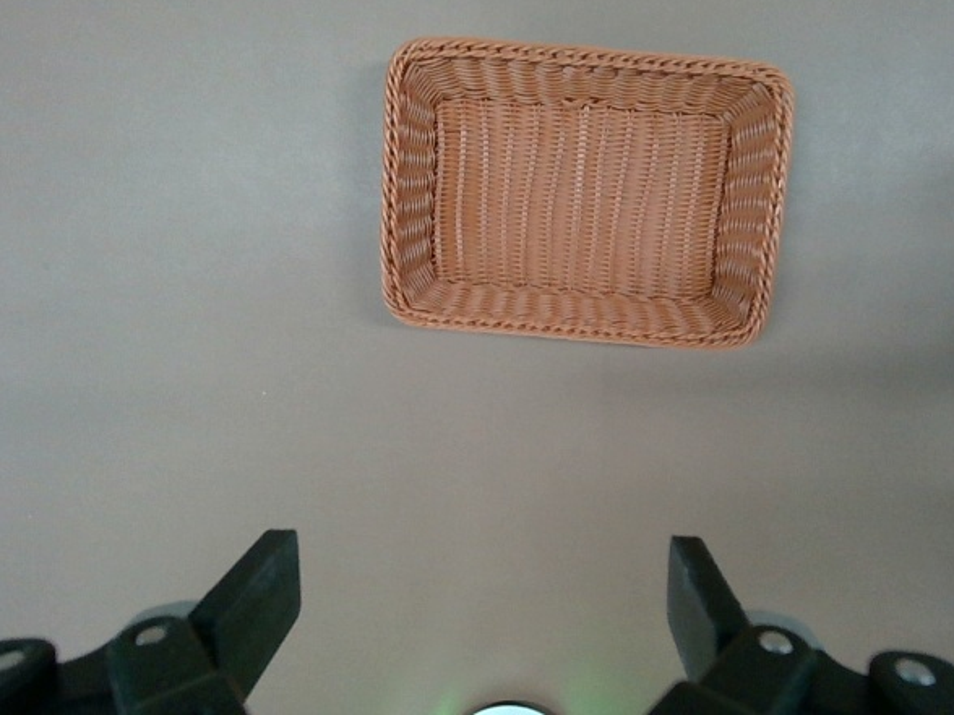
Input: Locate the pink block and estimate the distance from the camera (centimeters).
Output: I can't find the pink block in this picture.
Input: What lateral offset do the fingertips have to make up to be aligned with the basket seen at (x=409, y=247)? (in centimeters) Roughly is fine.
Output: 9cm to the left, more or less.
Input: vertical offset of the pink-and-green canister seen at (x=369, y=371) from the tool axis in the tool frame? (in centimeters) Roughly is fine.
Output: I don't see a pink-and-green canister.
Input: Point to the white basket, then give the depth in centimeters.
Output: I'd need a view that shows the white basket, and this one doesn't.
